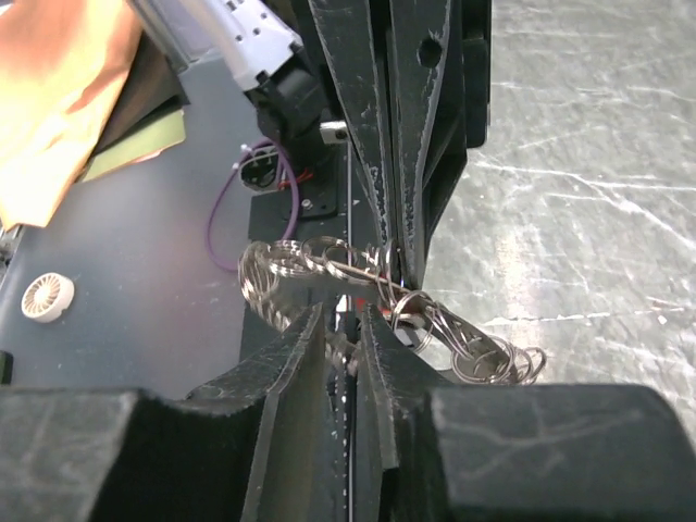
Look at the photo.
Report the depth value at the spot at pixel [194, 72]. -> 28.3 inches.
Judging by depth only, is the spot at pixel [535, 146] nearer to the viewer than the spot at pixel [184, 449]? Return a boolean. -> False
the depth at the spot at pixel [544, 404]? -> 1.3 inches.
How far does the camera sit from the spot at pixel [247, 77]? -> 16.6 inches.
Depth of the spot at pixel [92, 288] from the viewer? -> 21.7 inches.
